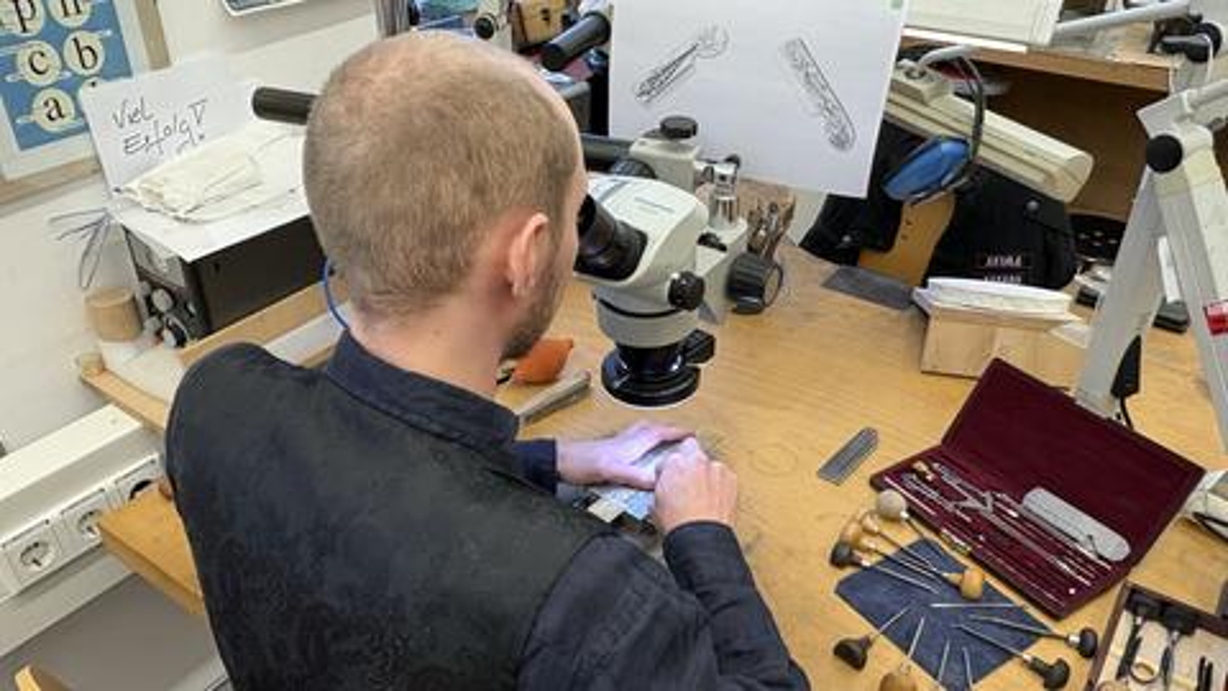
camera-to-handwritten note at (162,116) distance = 1.68 m
